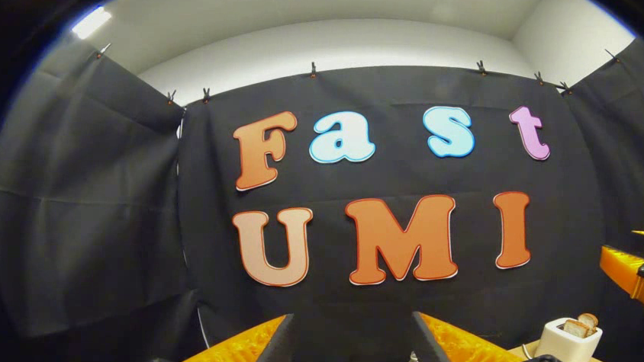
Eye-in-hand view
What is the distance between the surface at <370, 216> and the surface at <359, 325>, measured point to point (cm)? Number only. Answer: 42.8
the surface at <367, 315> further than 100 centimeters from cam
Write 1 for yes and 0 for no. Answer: 0
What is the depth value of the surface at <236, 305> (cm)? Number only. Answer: 86.3
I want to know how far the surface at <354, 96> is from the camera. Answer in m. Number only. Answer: 0.935
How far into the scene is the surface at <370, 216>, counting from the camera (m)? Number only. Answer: 0.755
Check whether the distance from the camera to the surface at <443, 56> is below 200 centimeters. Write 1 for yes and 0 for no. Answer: 1
